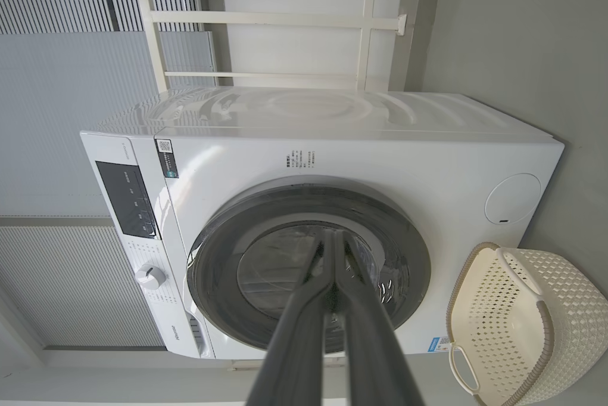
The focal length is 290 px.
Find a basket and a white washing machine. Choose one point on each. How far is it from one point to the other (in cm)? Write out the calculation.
Basket: at (552, 326), depth: about 33.4 cm
White washing machine: at (237, 168), depth: about 45.0 cm
Offset across the image: about 44.3 cm
Depth offset = 45.0 - 33.4 = 11.6 cm
Distance = sqrt(offset across the image^2 + depth offset^2) = sqrt(44.3^2 + 11.6^2) = 45.8 cm
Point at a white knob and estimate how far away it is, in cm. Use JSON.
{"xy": [149, 275], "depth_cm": 53.8}
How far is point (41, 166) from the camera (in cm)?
119.2
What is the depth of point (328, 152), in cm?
44.5
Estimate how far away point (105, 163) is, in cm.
44.1
